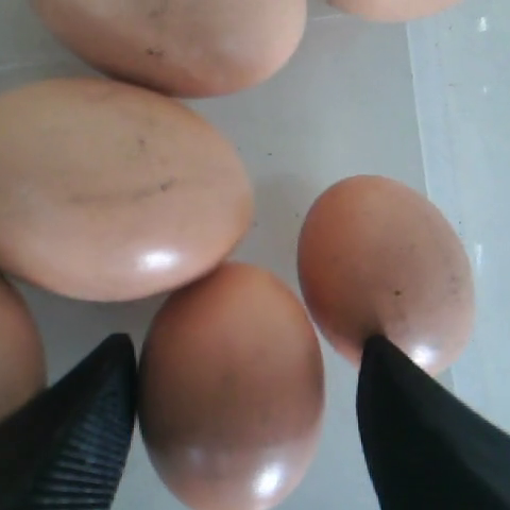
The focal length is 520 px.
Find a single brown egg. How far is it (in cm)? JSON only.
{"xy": [231, 384], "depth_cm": 10.4}
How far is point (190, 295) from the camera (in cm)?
11.4
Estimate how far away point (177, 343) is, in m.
0.108
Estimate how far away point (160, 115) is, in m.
0.098
